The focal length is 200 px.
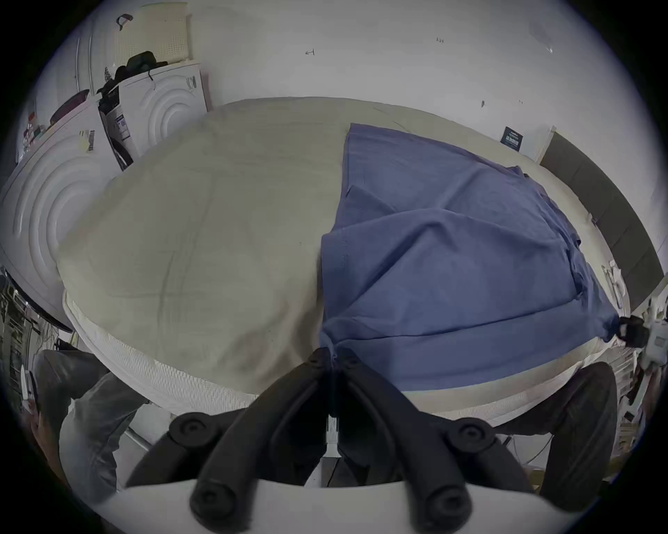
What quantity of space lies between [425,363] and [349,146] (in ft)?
1.077

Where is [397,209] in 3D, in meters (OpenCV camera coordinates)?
(0.071, -0.066, 0.210)

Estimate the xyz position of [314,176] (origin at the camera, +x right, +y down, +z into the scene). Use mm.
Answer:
(-26, -118, 238)

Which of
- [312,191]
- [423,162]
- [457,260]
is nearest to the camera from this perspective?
[457,260]

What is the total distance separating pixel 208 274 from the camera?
15.8 cm

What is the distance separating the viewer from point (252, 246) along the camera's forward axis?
175mm

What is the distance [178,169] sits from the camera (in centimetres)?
26.5

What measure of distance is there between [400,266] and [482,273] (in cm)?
10.7

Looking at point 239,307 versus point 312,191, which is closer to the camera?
point 239,307

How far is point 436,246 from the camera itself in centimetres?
18.8

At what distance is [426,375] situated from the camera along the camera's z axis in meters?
0.136

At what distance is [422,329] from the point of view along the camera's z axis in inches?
6.02

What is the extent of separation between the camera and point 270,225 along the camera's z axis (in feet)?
0.621

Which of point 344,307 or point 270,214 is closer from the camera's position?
point 344,307

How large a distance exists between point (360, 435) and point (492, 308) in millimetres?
189

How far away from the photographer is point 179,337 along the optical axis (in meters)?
0.129

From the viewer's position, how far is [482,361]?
14.0cm

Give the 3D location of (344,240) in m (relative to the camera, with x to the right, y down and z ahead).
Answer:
(0.010, -0.026, 0.181)

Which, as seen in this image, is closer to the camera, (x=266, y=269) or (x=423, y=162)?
(x=266, y=269)

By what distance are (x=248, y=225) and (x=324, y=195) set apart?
9.2 cm

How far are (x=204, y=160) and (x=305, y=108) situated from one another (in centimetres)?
41.8

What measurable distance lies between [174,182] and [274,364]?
329mm

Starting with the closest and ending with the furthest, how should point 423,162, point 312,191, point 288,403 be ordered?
point 288,403, point 312,191, point 423,162
